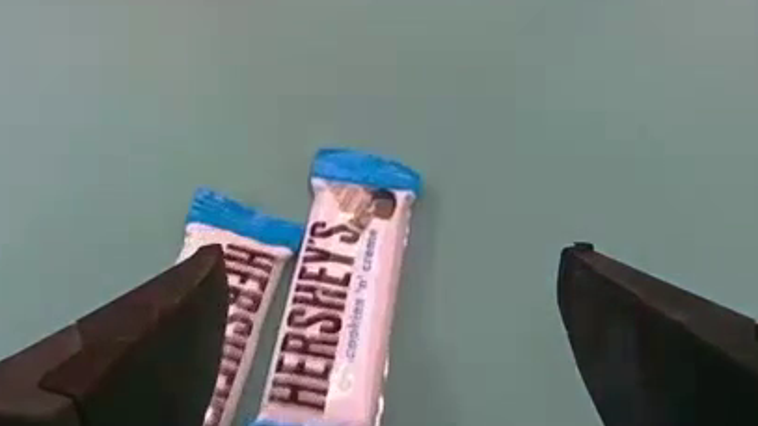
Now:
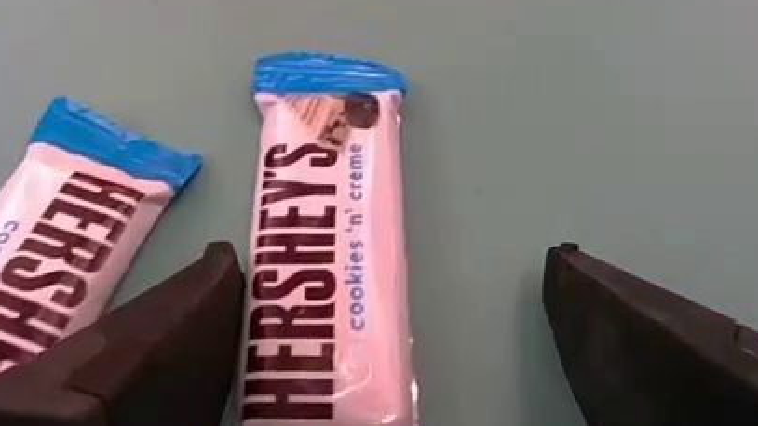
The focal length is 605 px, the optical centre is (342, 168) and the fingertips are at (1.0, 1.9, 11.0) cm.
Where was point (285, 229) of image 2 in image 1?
[315, 282]
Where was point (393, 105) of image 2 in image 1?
[406, 202]
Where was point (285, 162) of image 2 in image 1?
[323, 235]
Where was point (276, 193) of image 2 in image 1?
[313, 256]
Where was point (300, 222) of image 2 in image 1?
[326, 279]
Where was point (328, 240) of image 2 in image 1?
[342, 295]
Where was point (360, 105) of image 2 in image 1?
[383, 200]
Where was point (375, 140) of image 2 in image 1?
[387, 228]
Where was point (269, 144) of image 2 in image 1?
[314, 219]
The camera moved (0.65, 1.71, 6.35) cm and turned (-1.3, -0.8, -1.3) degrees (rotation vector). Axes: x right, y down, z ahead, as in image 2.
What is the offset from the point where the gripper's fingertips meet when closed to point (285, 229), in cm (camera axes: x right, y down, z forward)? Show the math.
Same point in image 1: (315, 282)
Lens distortion: small
Without the rotation = (315, 282) rotated by (1.3, 0.8, 1.3) degrees = (321, 267)
Disparity in y = 267 - 229 = 38 px
Pixels from centre = 267 - 168 = 99 px
Depth = (focal length · move down - pixels from centre · move ahead) / disparity = (605 · 1.71 - 99 · 6.35) / 38 = (1034.55 - 628.65) / 38 = 405.9 / 38 = 10.7 cm
Right of the camera = (x - centre x) · depth / focal length = (285 - 342) · 10.7 / 605 = -1.0 cm
Down from the camera = (y - centre y) · depth / focal length = (229 - 168) · 10.7 / 605 = 1.1 cm
Offset = (right, down, depth) - fingertips = (-1.0, 1.1, 10.7) - (1.0, 1.9, 11.0) = (-2.0, -0.8, -0.3) cm
Between the fingers? yes
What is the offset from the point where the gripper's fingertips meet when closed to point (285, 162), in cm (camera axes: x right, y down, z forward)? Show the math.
Same point in image 1: (323, 235)
Lens distortion: small
Without the rotation = (323, 235) rotated by (1.3, 0.8, 1.3) degrees = (330, 221)
Disparity in y = 221 - 162 = 59 px
Pixels from centre = 221 - 168 = 53 px
Depth = (focal length · move down - pixels from centre · move ahead) / disparity = (605 · 1.71 - 53 · 6.35) / 59 = (1034.55 - 336.55) / 59 = 698 / 59 = 11.8 cm
Right of the camera = (x - centre x) · depth / focal length = (285 - 342) · 11.8 / 605 = -1.1 cm
Down from the camera = (y - centre y) · depth / focal length = (162 - 168) · 11.8 / 605 = -0.1 cm
Offset = (right, down, depth) - fingertips = (-1.1, -0.1, 11.8) - (1.0, 1.9, 11.0) = (-2.1, -2.0, 0.8) cm
Between the fingers? maybe
